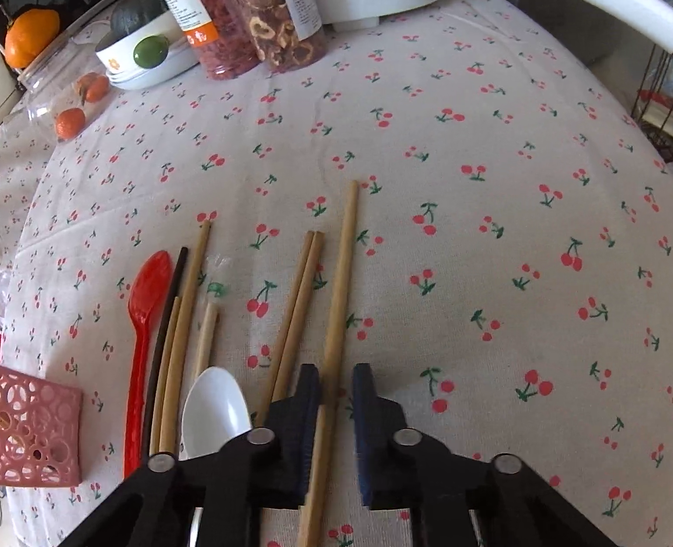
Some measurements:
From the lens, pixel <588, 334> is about 4 inches away.
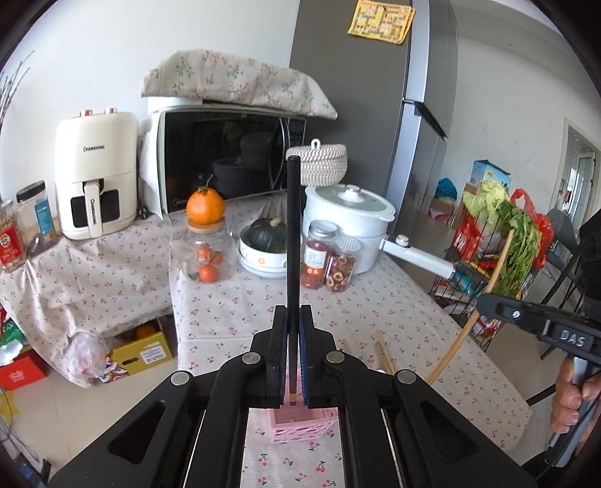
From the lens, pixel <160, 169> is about 17 inches away.
